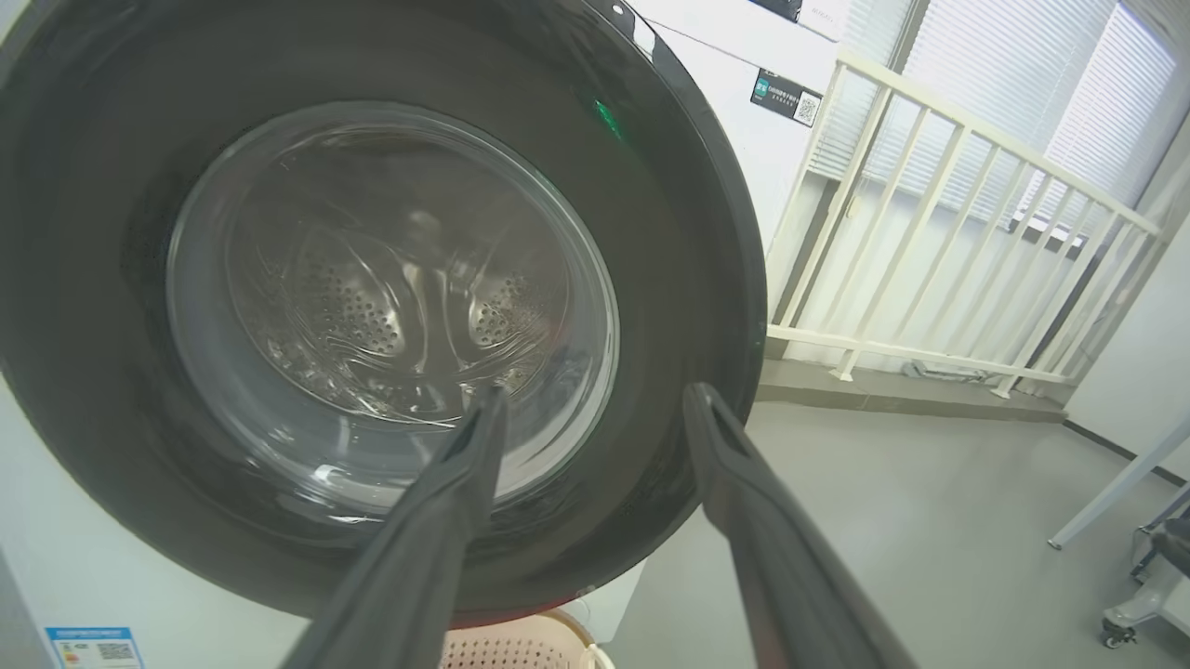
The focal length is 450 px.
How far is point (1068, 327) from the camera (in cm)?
227.2
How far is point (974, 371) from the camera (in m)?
2.230
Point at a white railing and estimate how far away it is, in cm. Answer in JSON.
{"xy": [998, 291], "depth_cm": 203.2}
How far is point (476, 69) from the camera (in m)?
0.258
